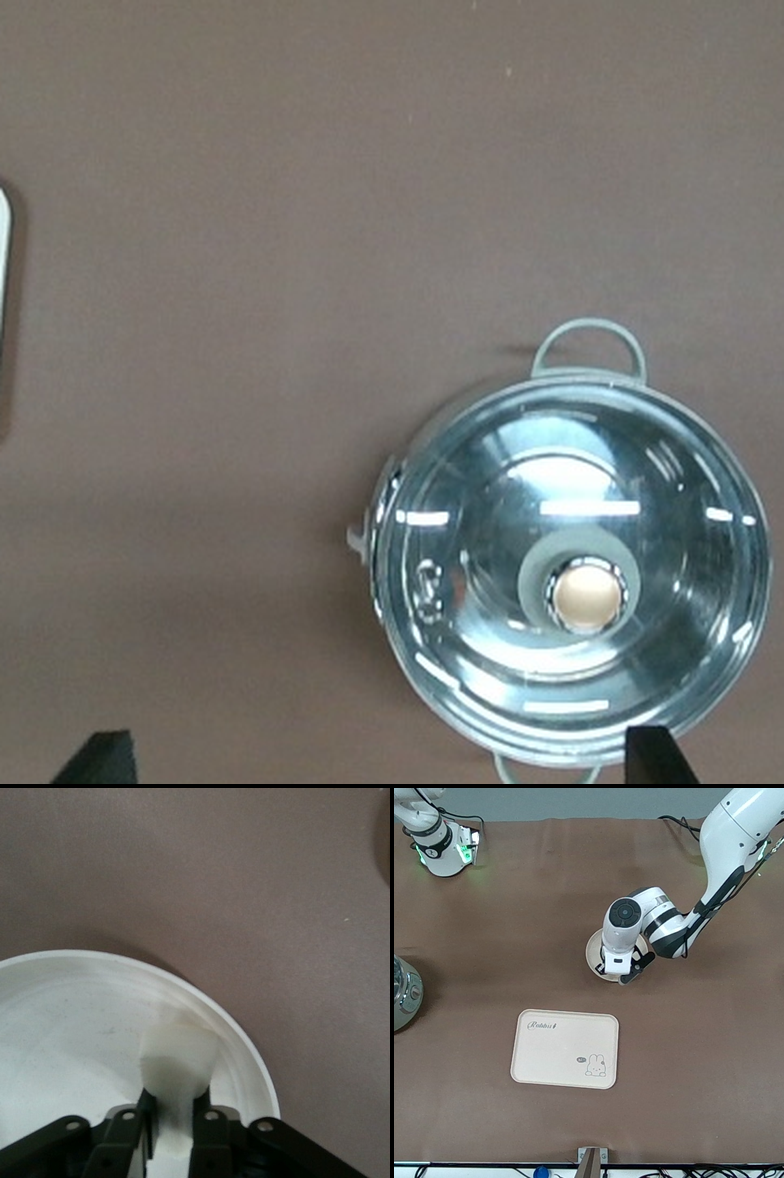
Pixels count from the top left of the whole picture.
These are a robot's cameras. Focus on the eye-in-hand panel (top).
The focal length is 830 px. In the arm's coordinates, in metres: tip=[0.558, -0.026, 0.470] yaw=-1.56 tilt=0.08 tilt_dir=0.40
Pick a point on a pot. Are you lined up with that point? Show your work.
Pot: pixel (570, 577)
Where the gripper would land: (430, 507)
Gap right in the image ≈ 0.079 m
Gap up in the image ≈ -0.030 m
Image right, in the arm's axes = (cos(yaw), sin(yaw)) = (cos(-1.56), sin(-1.56)) = (0.011, -1.000)
Image up, in the arm's axes = (-sin(yaw), cos(yaw)) = (1.000, 0.011)
Move = gap right × image right + gap up × image up = 0.079 × (0.011, -1.000) + (-0.030) × (1.000, 0.011) = (-0.029, -0.079) m
Target = tip + move = (0.558, -0.026) + (-0.029, -0.079) = (0.529, -0.105) m
Length of the move = √((-0.029)² + (-0.079)²) = 0.084 m
Lined up (within 0.02 m)? 0.084 ≥ 0.02, so no
